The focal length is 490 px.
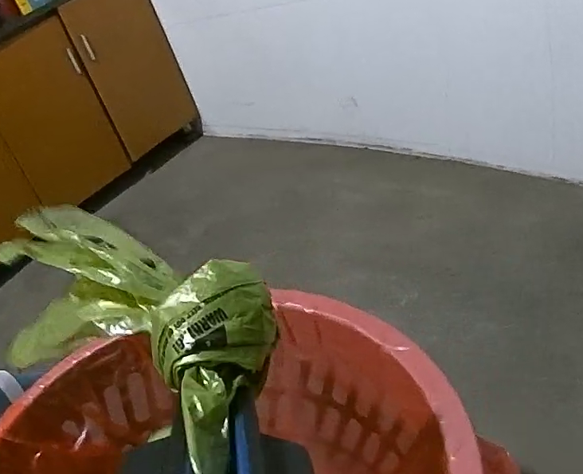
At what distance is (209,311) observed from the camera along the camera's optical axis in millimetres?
112

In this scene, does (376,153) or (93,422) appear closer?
(93,422)

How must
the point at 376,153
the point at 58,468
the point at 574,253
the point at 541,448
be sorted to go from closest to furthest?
the point at 58,468 → the point at 541,448 → the point at 574,253 → the point at 376,153

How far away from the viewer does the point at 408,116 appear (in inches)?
52.23

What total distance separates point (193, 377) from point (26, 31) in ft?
5.52

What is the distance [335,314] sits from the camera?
262 mm

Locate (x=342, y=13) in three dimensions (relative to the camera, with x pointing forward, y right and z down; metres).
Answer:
(1.239, 0.155, -0.604)

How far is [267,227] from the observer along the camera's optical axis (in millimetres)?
1302

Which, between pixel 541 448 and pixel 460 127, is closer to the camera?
pixel 541 448

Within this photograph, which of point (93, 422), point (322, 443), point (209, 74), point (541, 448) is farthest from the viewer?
point (209, 74)

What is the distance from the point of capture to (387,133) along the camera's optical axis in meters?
1.42

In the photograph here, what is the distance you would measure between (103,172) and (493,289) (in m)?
1.39

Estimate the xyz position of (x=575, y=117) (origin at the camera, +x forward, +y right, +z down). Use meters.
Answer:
(0.990, 0.670, -0.287)

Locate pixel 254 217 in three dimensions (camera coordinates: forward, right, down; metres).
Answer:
(1.364, -0.102, -0.055)

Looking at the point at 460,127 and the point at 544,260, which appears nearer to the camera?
the point at 544,260

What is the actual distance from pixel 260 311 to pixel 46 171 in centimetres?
165.8

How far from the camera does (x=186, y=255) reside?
4.293 feet

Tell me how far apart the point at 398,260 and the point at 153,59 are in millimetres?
1258

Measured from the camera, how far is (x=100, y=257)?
13.5cm

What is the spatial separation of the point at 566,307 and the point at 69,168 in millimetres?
1557

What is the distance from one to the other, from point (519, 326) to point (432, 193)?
492 mm

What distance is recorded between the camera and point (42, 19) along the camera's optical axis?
55.55 inches

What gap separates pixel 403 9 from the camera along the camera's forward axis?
112.0 cm
